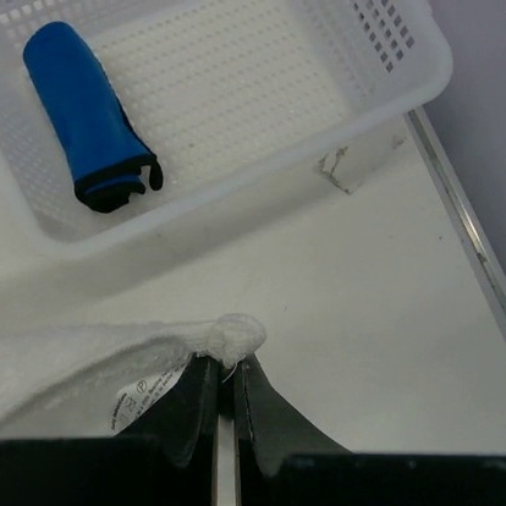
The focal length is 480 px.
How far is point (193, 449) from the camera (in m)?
0.072
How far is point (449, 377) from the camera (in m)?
0.424
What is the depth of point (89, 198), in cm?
38.2
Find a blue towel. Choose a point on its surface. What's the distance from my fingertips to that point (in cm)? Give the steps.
Where the fingertips would meet: pixel (226, 359), depth ≈ 14.9 cm
Blue towel: pixel (105, 152), depth ≈ 37.7 cm
Ahead = object depth - fingertip depth = 37.7 - 14.9 = 22.8 cm
Right of the fingertips ≈ -9.7 cm
Down from the fingertips ≈ -13.5 cm
Straight-line distance = √(ahead² + right² + down²) = √(22.8² + (-9.7)² + (-13.5)²) = 28.2 cm
